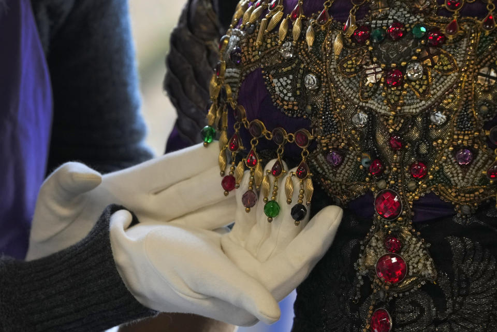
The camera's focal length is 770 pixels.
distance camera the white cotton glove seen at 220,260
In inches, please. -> About 23.8 inches
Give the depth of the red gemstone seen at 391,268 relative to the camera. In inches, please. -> About 22.4 inches
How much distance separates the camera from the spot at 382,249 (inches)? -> About 23.0 inches
